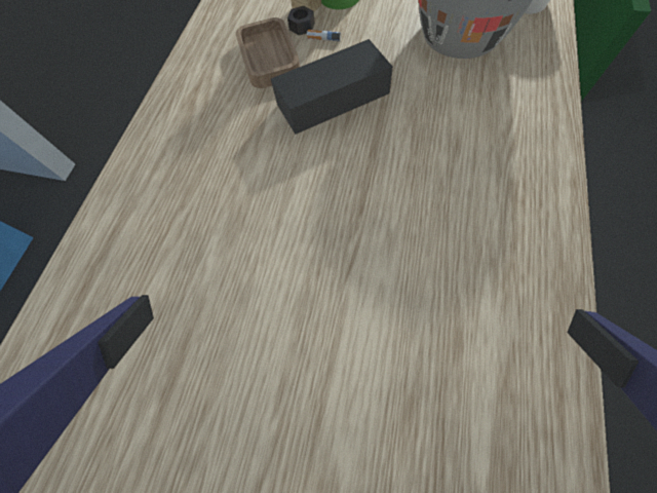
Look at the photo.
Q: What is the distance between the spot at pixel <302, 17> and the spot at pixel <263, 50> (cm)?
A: About 8 cm
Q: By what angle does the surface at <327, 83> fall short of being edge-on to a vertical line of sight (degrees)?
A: About 90°
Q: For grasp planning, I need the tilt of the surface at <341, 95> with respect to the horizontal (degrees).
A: About 89°
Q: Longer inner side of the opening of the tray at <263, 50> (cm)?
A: About 9 cm
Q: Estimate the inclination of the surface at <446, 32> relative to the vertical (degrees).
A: About 14°
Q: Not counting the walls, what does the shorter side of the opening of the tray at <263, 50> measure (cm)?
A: About 5 cm
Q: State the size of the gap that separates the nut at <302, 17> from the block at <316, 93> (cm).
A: About 10 cm
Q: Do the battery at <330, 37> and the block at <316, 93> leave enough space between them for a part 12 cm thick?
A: No
